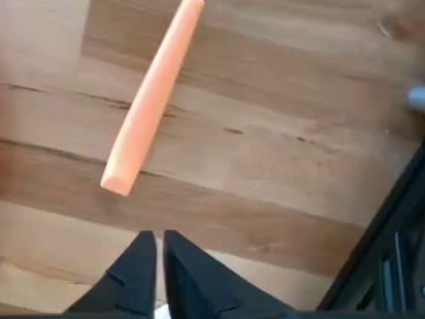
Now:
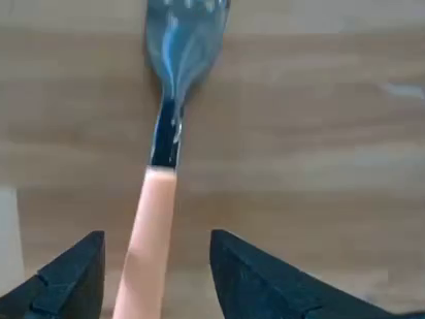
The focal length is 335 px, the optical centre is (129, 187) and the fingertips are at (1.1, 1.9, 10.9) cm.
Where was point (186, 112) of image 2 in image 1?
out of view
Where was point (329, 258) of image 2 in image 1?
[286, 101]
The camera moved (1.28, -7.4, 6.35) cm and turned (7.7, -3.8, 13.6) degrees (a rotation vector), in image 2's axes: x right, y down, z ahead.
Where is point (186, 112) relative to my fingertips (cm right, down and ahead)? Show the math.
Same point in image 1: out of view, so can't triangulate
Depth by eye ≈ 11.4 cm
Right of the camera = (x - centre x) × depth / focal length = (186 - 129) × 11.4 / 335 = 1.9 cm
Down from the camera = (y - centre y) × depth / focal length = (112 - 187) × 11.4 / 335 = -2.6 cm
From the fingertips = (right, down, depth) - fingertips = (1.9, -2.6, 11.4) - (1.1, 1.9, 10.9) = (0.8, -4.5, 0.5) cm
If I closed now, would that point be between the fingertips? no
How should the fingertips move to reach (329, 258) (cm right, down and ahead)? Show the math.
Same point in image 1: (286, 101)
Lens distortion: small
Without the rotation = (286, 101) rotated by (-7.7, 3.8, -13.6) degrees = (288, 109)
Shift in y = 109 - 258 = -149 px
Pixels from centre = 109 - 187 = -78 px
Depth = (focal length × move down - pixels from centre × move ahead) / shift = (335 × (-7.4) - (-78) × 6.35) / (-149) = (-2479 - (-495.3)) / (-149) = -1983.7 / (-149) = 13.3 cm
Right of the camera = (x - centre x) × depth / focal length = (329 - 129) × 13.3 / 335 = 7.9 cm
Down from the camera = (y - centre y) × depth / focal length = (258 - 187) × 13.3 / 335 = 2.8 cm
From the fingertips = (right, down, depth) - fingertips = (7.9, 2.8, 13.3) - (1.1, 1.9, 10.9) = (6.8, 0.9, 2.4) cm
If I closed now, would that point be between the fingertips? no
